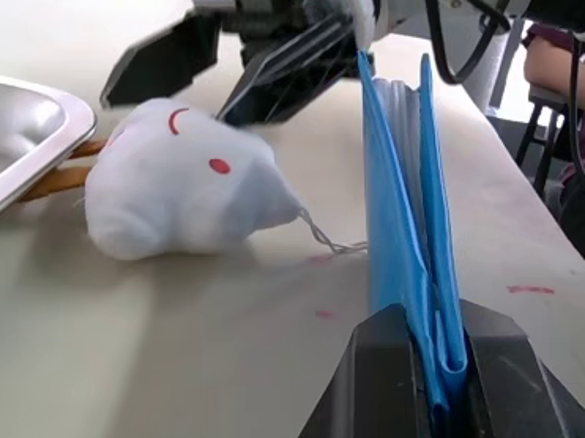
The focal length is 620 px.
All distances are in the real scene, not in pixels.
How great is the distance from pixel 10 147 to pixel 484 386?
27.7 centimetres

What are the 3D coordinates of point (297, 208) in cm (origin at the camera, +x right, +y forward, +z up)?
(0.2, 23.6, 0.4)

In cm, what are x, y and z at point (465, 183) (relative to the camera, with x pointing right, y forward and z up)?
(9.7, 33.6, 2.0)

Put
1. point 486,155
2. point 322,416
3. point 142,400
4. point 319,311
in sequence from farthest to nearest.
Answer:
1. point 486,155
2. point 319,311
3. point 142,400
4. point 322,416

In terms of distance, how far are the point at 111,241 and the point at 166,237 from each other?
1.8 cm

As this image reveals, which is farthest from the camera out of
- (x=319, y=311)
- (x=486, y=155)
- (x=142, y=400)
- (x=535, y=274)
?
(x=486, y=155)

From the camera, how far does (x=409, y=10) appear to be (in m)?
0.335

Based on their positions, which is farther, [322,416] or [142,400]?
[142,400]

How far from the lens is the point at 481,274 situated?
25.2 cm

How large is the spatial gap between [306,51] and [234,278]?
0.115 metres

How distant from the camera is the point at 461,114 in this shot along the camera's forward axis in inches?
17.90

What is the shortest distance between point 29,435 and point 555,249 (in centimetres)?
23.0

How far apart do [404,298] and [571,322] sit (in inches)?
6.81

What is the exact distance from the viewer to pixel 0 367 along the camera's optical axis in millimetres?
172

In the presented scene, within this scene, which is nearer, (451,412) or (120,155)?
(451,412)

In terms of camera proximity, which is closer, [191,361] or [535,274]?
[191,361]

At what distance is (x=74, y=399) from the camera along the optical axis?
0.164 m

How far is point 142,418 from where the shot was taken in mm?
161

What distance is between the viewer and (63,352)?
180 millimetres

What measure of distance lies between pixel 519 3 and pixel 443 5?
0.134ft

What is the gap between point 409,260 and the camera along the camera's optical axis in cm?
8.7

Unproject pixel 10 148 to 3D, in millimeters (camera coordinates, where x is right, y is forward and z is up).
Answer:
(-125, 294, 31)

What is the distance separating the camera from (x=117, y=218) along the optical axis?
0.213 metres
